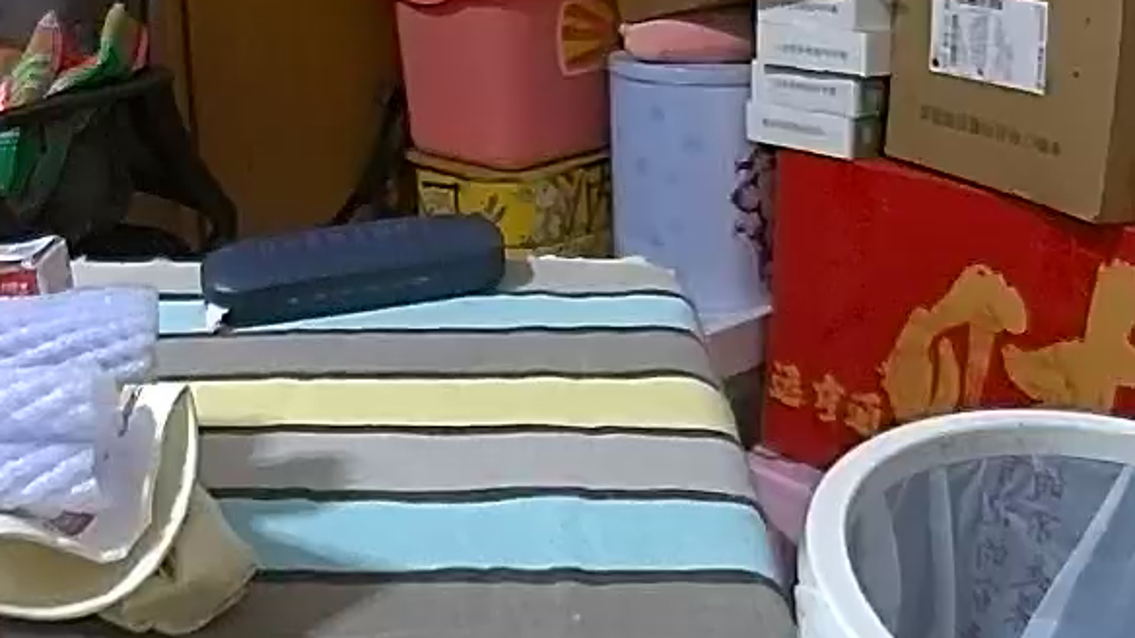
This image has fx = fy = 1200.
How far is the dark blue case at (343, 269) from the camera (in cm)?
56.7
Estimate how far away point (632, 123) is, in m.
1.13
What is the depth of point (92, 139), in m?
0.95
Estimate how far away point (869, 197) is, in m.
0.98
